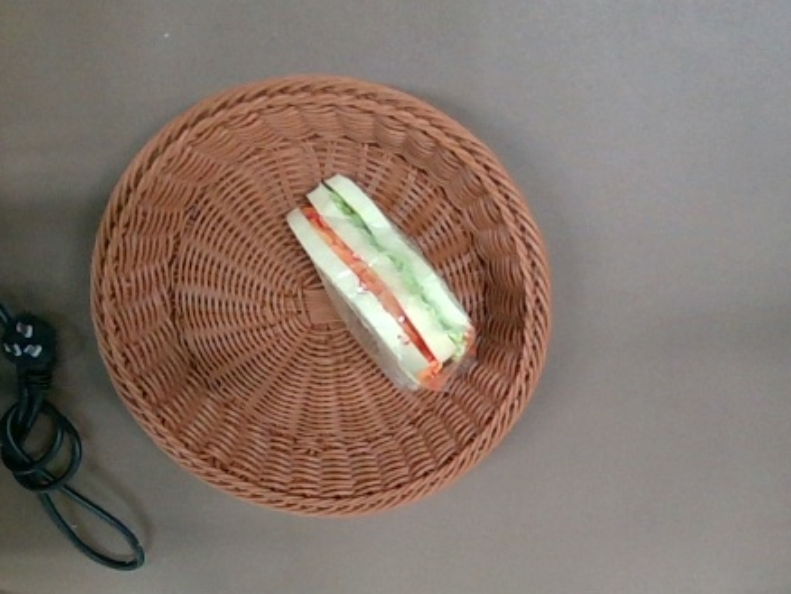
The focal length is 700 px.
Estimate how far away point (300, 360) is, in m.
0.505
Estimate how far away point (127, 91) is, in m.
0.451
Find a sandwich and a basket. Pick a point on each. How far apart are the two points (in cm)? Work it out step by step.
Sandwich: pixel (376, 275), depth ~ 42.1 cm
Basket: pixel (232, 358), depth ~ 50.0 cm
Difference in the image plane ~ 11.5 cm
Depth difference = 50.0 - 42.1 = 7.9 cm
Distance = sqrt(difference in the image plane**2 + depth difference**2) = sqrt(11.5**2 + 7.9**2) = 14.0 cm
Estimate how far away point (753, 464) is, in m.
0.544
